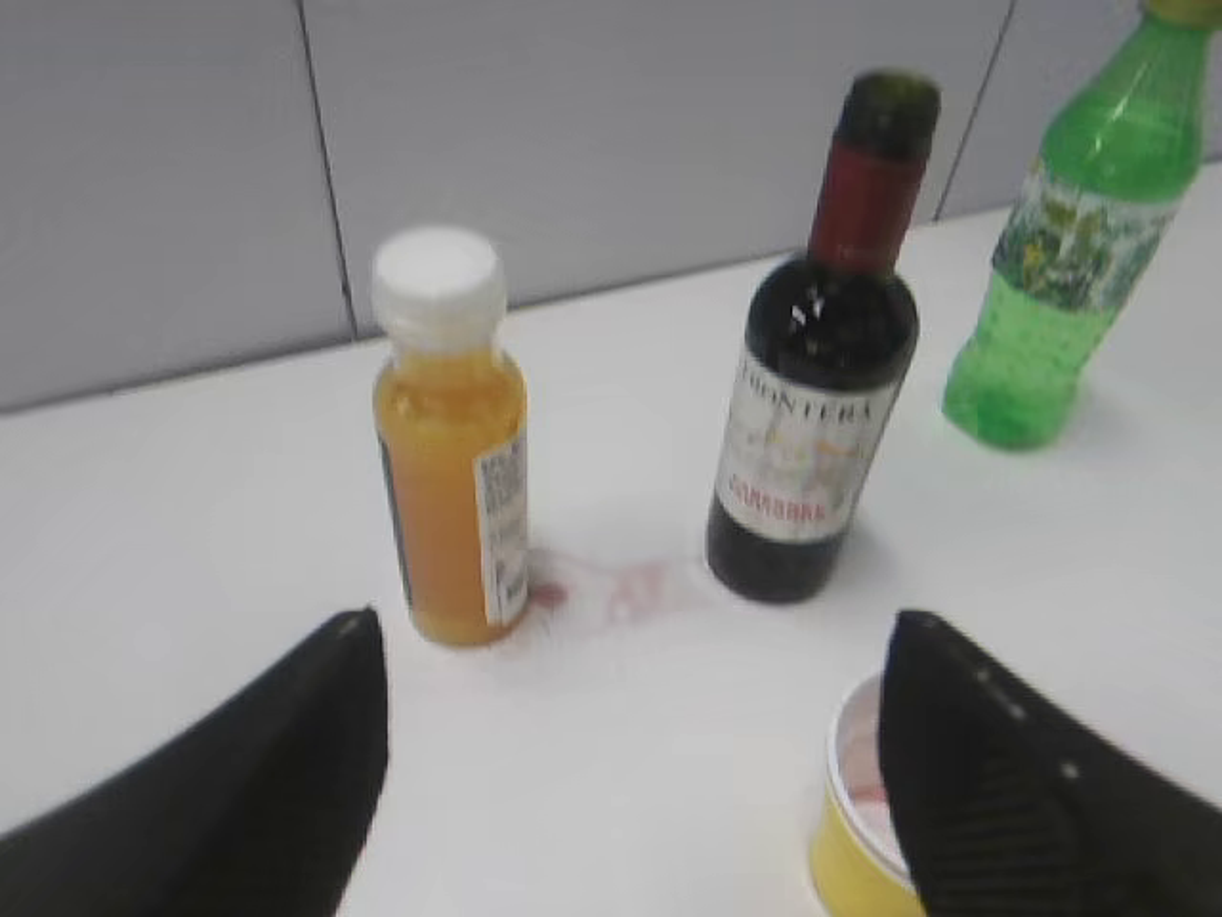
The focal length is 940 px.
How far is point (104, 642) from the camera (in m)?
0.378
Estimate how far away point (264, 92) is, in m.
0.424
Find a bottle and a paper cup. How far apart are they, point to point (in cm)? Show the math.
Bottle: at (829, 342), depth ≈ 30.9 cm
Paper cup: at (860, 870), depth ≈ 26.9 cm
Gap across the image ≈ 15.4 cm
Depth gap = 30.9 - 26.9 = 4.0 cm
Total distance = √(gap across the image² + depth gap²) = √(15.4² + 4.0²) = 15.9 cm
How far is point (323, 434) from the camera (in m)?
0.471
